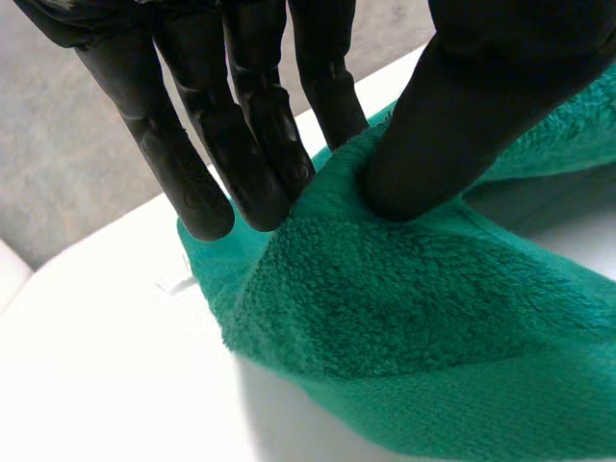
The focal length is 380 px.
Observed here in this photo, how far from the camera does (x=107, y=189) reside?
2.074 ft

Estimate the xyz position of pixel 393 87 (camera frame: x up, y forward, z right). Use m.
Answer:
(0.236, 0.603, 0.135)

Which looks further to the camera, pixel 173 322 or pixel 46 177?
pixel 46 177

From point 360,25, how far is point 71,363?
2.184 feet

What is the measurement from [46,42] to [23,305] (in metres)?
0.372

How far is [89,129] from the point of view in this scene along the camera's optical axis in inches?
23.33

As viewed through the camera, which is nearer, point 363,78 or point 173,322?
point 173,322

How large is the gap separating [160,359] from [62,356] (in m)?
0.132

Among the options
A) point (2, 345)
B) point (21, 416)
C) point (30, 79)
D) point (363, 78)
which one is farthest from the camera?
point (363, 78)

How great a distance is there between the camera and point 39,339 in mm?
390

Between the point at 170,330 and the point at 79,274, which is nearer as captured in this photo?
the point at 170,330

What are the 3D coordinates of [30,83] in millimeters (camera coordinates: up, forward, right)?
(221, 548, -408)

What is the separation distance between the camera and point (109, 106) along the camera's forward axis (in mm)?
590

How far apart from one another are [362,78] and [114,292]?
0.559 meters

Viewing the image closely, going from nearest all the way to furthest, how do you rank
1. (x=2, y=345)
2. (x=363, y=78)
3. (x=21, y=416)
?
(x=21, y=416)
(x=2, y=345)
(x=363, y=78)

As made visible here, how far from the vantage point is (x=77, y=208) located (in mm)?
628

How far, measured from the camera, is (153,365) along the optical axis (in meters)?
0.276

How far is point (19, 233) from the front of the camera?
2.013 ft

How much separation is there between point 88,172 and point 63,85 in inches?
5.28

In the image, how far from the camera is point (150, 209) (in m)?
0.609

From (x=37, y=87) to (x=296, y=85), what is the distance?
1.315 feet

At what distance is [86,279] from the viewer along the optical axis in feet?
1.555

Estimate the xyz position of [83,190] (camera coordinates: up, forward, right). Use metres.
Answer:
(0.073, 0.621, -0.373)
